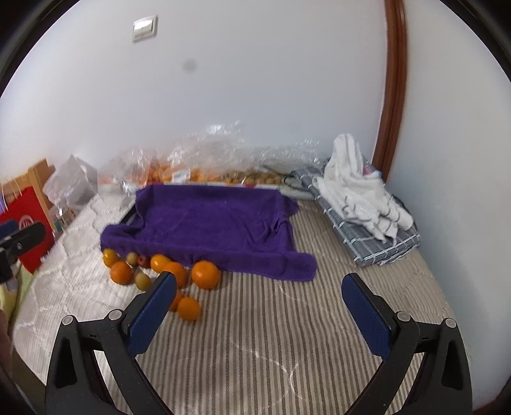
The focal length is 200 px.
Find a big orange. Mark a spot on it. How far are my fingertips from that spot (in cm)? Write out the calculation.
Where the fingertips would meet: at (261, 270), depth ≈ 12.9 cm
Big orange: at (204, 271), depth ≈ 26.0 cm
Forward = object depth − fingertip depth = 26.0 − 12.9 = 13.1 cm
Right of the fingertips ≈ -7.7 cm
Down from the fingertips ≈ 4.0 cm
Distance = √(forward² + right² + down²) = √(13.1² + (-7.7)² + 4.0²) = 15.7 cm
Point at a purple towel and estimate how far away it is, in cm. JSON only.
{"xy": [240, 229], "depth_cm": 37.5}
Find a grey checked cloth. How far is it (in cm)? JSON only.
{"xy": [366, 250], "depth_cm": 31.1}
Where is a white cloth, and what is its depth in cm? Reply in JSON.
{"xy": [361, 199], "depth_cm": 35.5}
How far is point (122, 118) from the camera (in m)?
0.477
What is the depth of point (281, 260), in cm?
28.6
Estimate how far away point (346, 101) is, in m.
0.491
